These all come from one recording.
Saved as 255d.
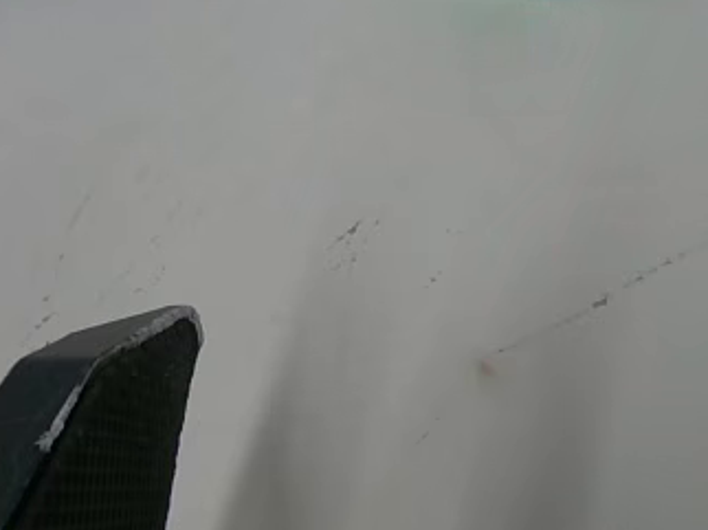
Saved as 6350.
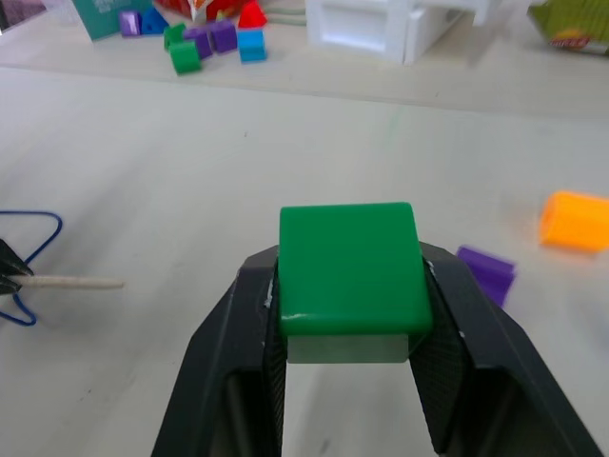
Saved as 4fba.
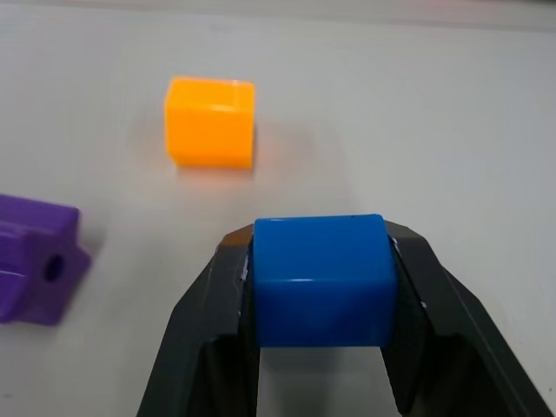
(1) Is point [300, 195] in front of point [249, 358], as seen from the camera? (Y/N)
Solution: N
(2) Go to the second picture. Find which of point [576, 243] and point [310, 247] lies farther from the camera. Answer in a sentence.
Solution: Point [576, 243] is more distant.
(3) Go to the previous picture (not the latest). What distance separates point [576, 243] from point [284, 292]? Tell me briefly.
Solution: Best guess: 22.0 cm.
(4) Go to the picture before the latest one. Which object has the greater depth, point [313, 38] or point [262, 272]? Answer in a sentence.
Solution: Point [313, 38] is more distant.
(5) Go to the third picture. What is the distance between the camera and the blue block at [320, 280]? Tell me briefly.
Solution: 6.8 cm.
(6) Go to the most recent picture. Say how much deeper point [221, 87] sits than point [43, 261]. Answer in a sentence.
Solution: Point [221, 87] sits 3.8 cm further back.
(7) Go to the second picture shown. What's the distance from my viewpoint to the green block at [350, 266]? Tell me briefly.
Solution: Somewhere near 7.4 cm.
